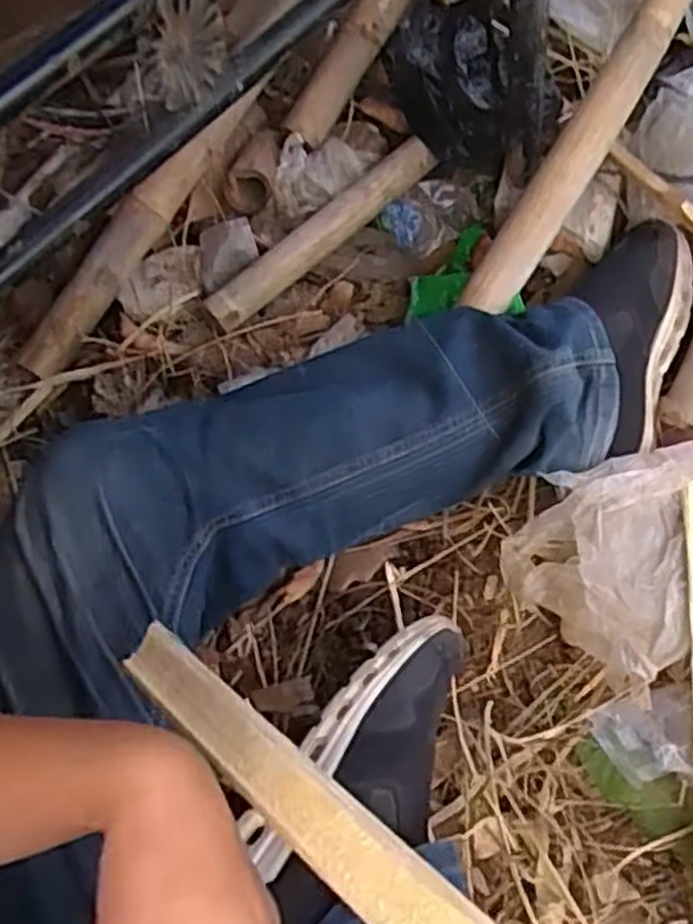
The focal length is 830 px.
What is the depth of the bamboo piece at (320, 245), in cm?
80.5
